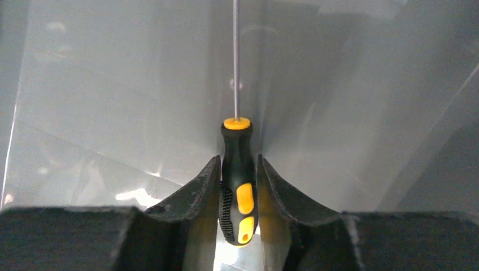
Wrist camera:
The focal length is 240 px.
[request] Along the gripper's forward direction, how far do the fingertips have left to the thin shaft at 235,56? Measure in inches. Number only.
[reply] 1.7
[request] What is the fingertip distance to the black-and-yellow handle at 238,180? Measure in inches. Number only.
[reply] 0.7
